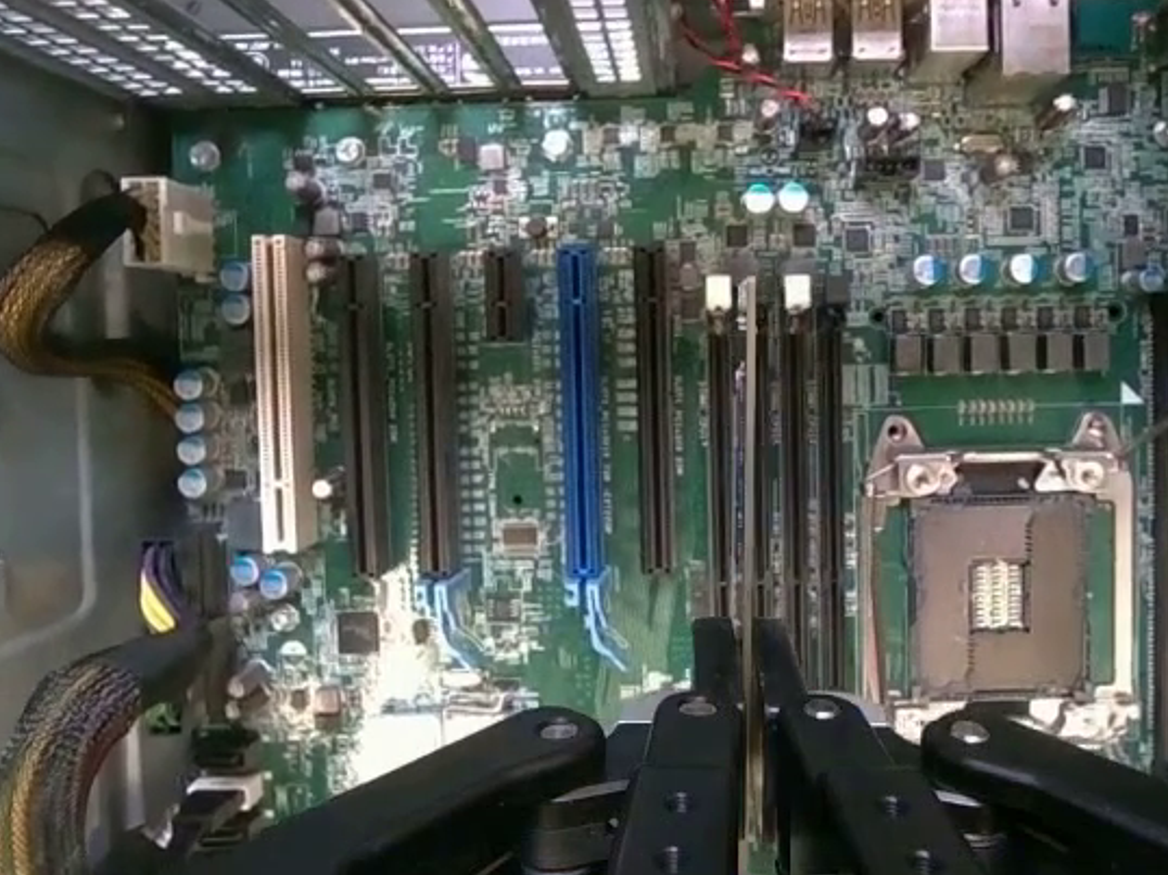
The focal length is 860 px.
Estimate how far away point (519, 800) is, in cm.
9.1
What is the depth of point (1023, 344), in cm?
23.1
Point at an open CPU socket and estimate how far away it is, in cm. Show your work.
Position in the image: (993, 582)
Edge pixels: (908, 582), (1131, 580)
Apparent size = √((1131 - 908)² + (582 - 580)²) = 223 px
True size ≈ 6.3 cm
Depth = focal length × true size / apparent size = 860 × 6.3 / 223 = 24.3 cm
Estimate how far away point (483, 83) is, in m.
0.23
